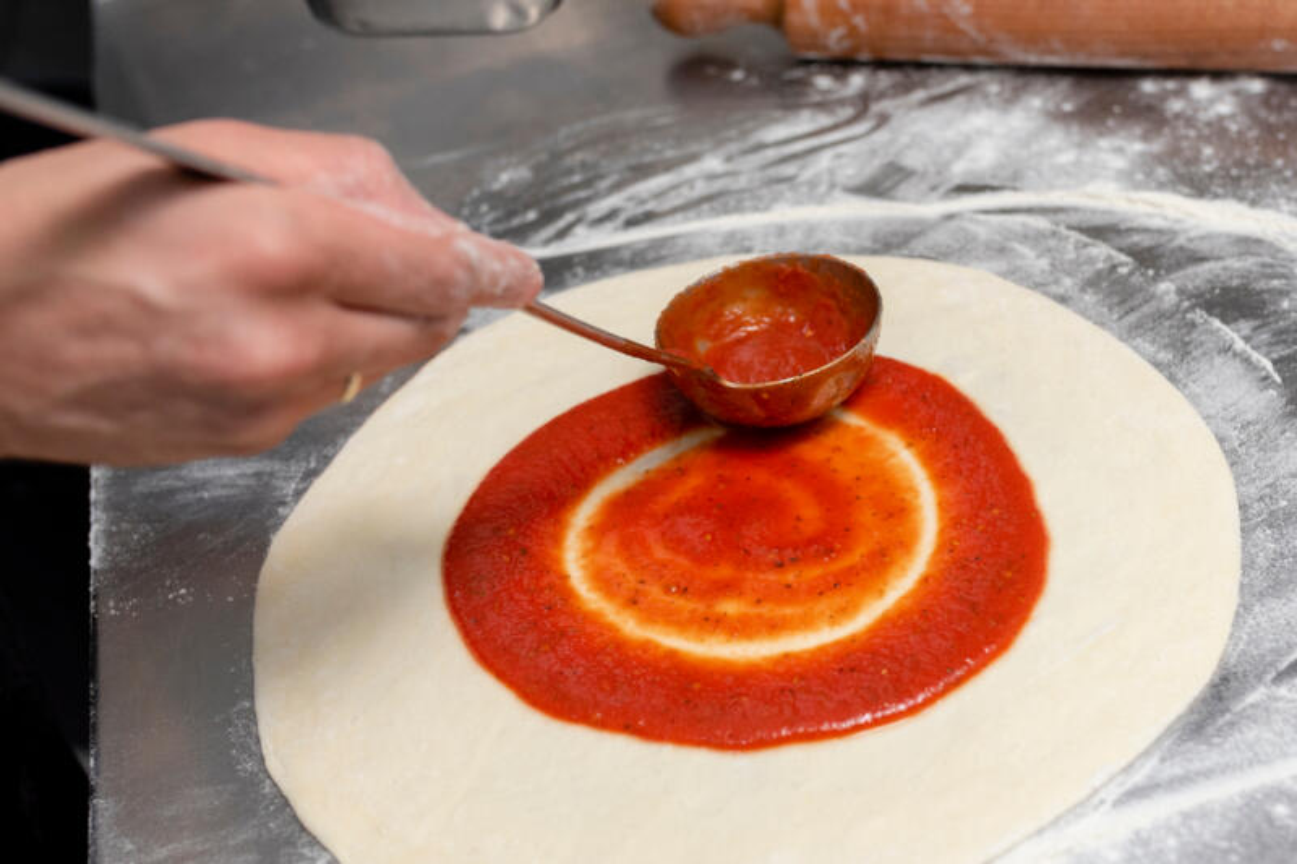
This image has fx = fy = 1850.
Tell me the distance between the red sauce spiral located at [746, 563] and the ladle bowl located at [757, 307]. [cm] 11
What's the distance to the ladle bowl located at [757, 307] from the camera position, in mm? 617
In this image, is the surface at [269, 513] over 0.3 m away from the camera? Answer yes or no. Yes.
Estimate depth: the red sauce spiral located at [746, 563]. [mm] 549
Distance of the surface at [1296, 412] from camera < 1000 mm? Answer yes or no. Yes.
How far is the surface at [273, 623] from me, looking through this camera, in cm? 57
